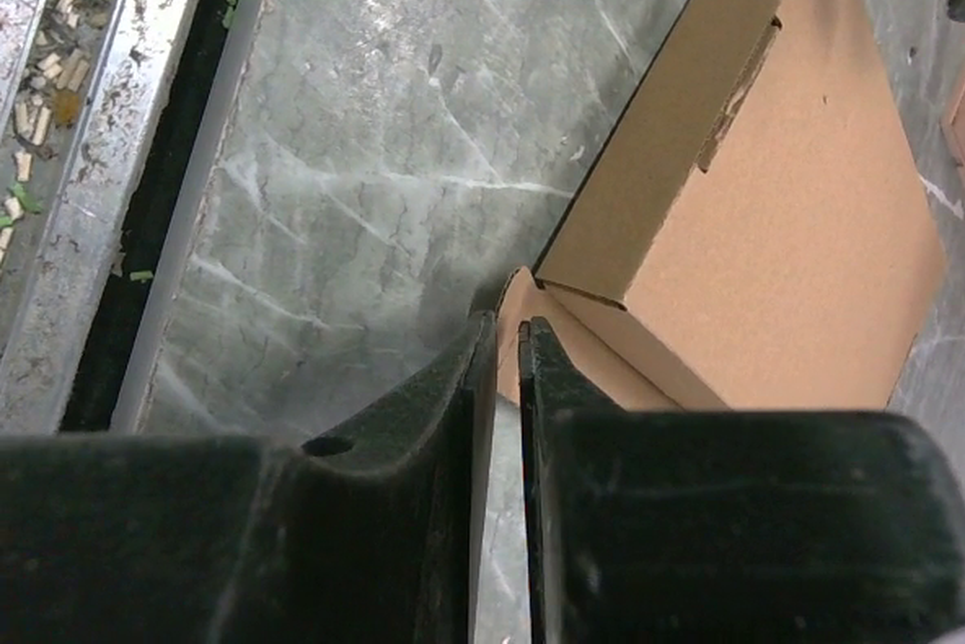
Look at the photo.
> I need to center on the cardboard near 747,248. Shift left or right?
right
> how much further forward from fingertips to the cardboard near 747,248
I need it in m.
approximately 0.032 m
